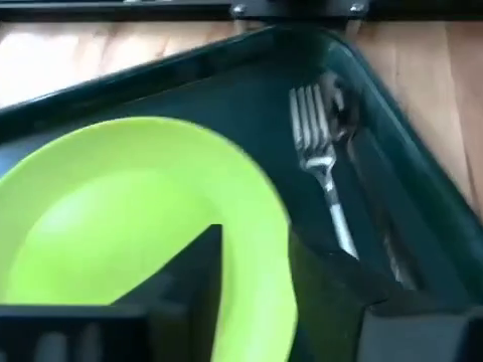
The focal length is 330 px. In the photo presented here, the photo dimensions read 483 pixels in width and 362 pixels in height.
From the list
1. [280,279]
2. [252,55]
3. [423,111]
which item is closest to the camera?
[280,279]

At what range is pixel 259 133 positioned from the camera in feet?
0.855

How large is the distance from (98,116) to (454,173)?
0.286 metres

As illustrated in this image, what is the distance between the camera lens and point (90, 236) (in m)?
0.226

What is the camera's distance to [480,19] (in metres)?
0.294

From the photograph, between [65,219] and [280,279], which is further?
[65,219]

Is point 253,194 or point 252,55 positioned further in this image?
point 252,55

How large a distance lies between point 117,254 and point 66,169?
0.083 metres

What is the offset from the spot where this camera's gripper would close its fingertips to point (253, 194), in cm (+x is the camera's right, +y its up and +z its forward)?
(0.1, 1.1, 9.5)

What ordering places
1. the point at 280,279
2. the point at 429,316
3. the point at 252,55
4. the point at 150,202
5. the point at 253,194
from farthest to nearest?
the point at 252,55
the point at 150,202
the point at 253,194
the point at 280,279
the point at 429,316

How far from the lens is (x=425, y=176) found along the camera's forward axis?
20.8 cm

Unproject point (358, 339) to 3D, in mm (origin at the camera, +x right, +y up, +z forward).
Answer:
(23, -31, 63)

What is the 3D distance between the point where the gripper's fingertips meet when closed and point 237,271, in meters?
0.090

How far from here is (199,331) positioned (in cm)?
6.3

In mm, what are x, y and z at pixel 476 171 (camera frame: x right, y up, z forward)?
(162, 7, 228)

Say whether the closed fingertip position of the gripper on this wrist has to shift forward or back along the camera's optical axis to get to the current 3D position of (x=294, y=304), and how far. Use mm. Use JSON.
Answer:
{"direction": "forward", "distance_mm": 61}

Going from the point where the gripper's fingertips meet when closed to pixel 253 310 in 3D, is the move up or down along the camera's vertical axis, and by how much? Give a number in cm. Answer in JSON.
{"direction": "down", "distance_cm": 5.1}

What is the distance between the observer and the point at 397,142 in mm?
224

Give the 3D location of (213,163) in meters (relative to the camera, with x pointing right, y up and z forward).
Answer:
(-0.019, 0.012, 0.226)

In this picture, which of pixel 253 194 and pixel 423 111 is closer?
pixel 253 194

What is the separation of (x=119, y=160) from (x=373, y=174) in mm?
187

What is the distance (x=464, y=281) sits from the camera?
188mm

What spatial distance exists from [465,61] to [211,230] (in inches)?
11.31

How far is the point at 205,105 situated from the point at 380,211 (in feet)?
0.532

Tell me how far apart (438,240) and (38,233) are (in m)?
0.268

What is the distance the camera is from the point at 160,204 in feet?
0.759

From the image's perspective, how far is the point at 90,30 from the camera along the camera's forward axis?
34.9cm
